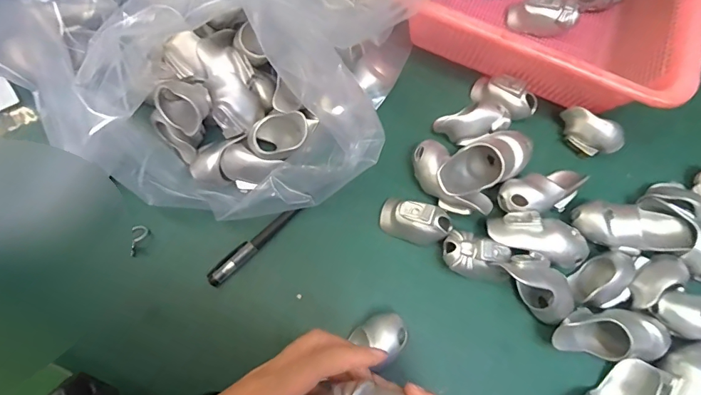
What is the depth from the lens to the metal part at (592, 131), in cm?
39.3
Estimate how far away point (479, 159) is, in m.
0.35
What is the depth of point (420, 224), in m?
0.34
